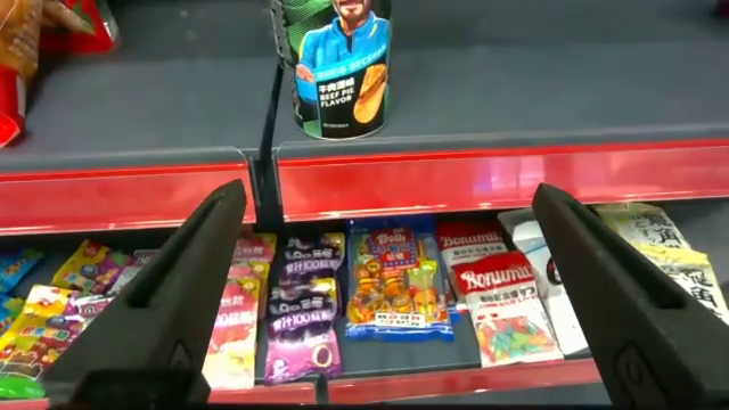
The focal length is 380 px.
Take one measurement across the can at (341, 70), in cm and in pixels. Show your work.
Real size ≈ 5.8 cm
Edges: (291, 70), (388, 70)
Size in the image = 388 − 291 = 97 px
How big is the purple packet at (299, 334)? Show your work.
Real size ≈ 14.0 cm
Edges: (296, 286), (303, 375)
Size in the image = √((303 − 296)² + (375 − 286)²) = 89 px
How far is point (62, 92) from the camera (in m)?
0.290
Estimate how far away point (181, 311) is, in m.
0.081
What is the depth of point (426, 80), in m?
0.293
